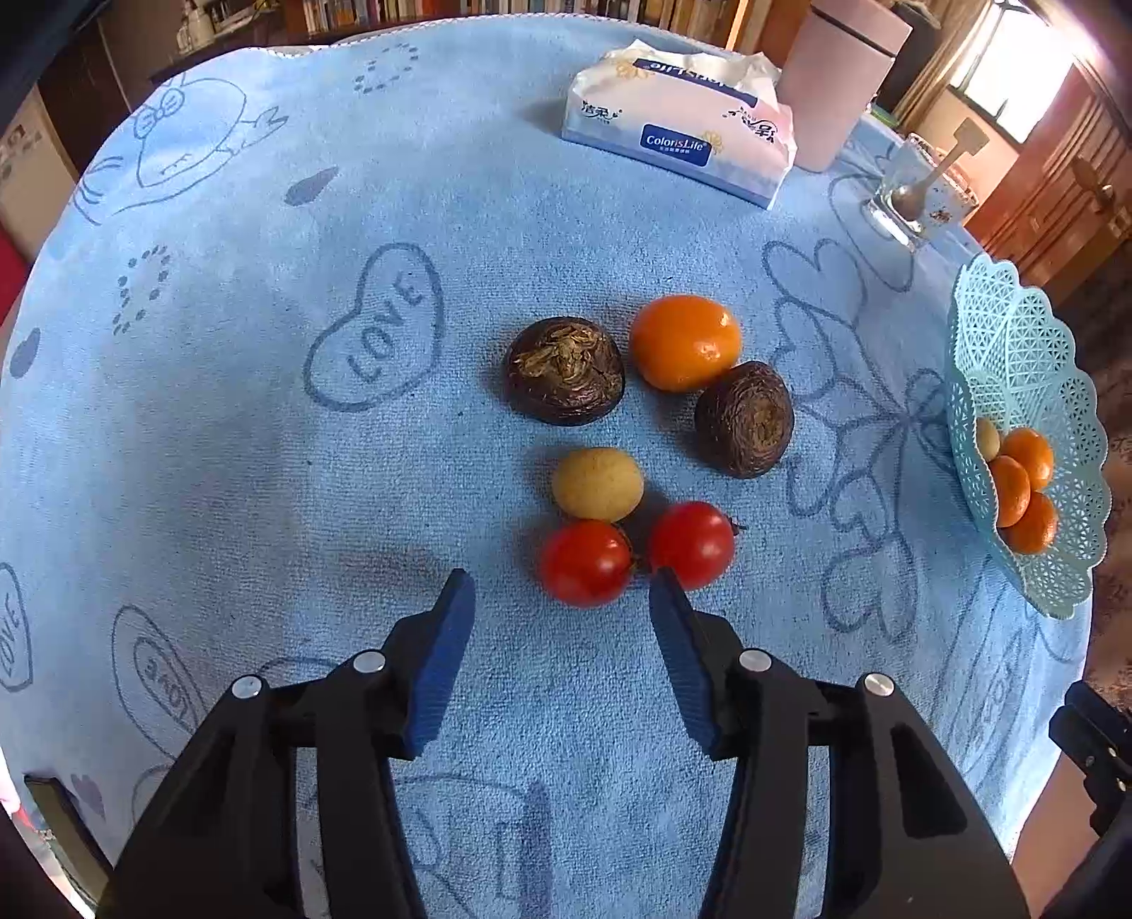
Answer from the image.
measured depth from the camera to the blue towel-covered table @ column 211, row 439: 5.4 inches.
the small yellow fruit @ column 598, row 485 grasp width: 1.1 inches.
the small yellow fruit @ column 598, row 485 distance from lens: 5.1 inches.
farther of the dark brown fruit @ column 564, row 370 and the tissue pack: The tissue pack.
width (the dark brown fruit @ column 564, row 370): 1.6 inches.
